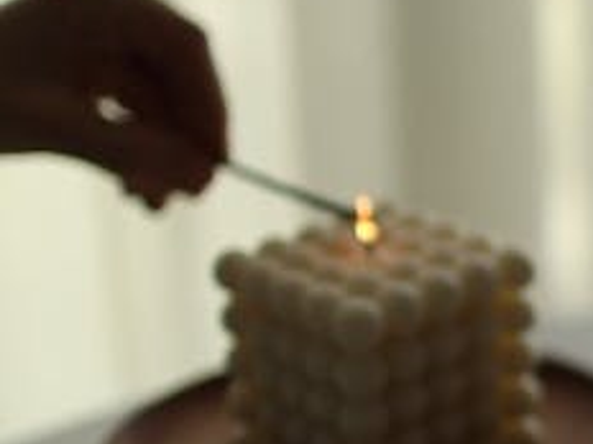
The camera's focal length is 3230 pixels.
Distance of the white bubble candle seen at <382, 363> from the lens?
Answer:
About 1.004 meters from the camera.
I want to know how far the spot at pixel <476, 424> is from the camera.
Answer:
1.047 meters or so.
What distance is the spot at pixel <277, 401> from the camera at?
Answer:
The spot at pixel <277, 401> sits about 1.042 meters away.
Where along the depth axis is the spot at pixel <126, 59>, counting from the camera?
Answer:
It's roughly 1.069 meters from the lens.
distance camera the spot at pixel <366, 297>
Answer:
I'd say 1.007 meters.
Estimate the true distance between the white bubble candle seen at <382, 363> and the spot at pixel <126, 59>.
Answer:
About 0.149 meters, straight-line.
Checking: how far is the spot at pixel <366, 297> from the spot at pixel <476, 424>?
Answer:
Estimated: 0.066 meters.
